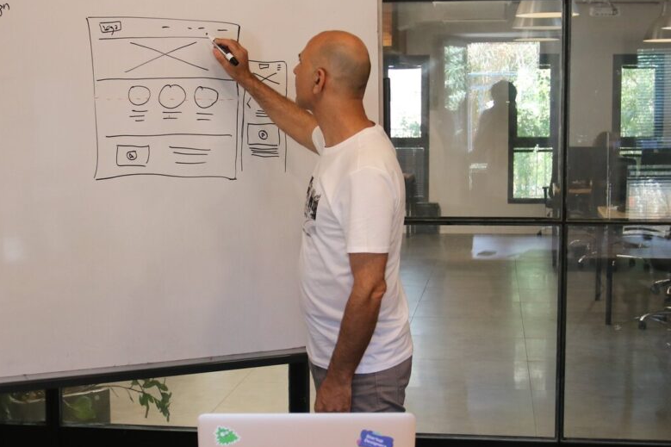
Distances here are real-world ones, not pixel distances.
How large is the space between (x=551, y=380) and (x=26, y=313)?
6.40ft

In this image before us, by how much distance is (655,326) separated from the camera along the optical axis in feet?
11.6

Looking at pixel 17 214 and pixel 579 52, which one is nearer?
pixel 17 214

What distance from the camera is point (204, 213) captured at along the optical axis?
2.82m

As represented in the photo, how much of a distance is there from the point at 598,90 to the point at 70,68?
6.20 feet

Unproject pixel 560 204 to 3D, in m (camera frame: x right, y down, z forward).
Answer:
(0.83, -0.07, 3.52)

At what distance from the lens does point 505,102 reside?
11.6ft

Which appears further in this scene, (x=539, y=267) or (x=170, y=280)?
(x=539, y=267)

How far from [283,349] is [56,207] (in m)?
0.81

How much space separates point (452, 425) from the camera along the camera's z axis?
12.0ft

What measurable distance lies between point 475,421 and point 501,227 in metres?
0.75

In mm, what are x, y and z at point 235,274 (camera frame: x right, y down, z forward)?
(-302, 154, 2865)

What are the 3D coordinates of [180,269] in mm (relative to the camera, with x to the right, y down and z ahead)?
(-459, 135, 2805)

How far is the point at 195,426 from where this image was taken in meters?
3.70

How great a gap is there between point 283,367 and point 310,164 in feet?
3.53

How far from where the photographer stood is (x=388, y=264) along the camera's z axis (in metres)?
2.42

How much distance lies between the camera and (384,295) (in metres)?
2.41

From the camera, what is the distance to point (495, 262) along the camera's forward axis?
3575mm

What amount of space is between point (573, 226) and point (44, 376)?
1943mm

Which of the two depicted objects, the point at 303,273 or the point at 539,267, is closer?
the point at 303,273

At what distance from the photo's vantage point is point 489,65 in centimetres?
354
